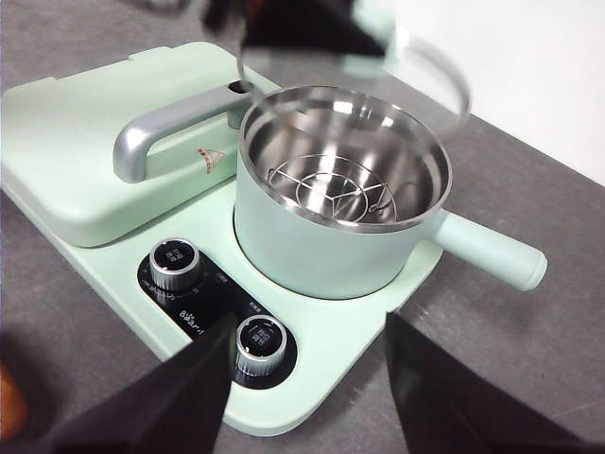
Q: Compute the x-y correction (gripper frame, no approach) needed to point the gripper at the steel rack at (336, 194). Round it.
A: 2 centimeters to the right, 3 centimeters down
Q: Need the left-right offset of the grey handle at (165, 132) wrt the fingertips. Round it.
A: 10 centimeters to the left
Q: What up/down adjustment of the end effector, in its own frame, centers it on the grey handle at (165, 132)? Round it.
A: 2 centimeters up
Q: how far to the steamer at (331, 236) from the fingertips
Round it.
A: 15 centimeters
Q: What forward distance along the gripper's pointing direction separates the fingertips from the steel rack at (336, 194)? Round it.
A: 24 centimeters
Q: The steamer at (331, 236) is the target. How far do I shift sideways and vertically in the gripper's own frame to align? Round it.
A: 1 centimeter to the right, 3 centimeters down
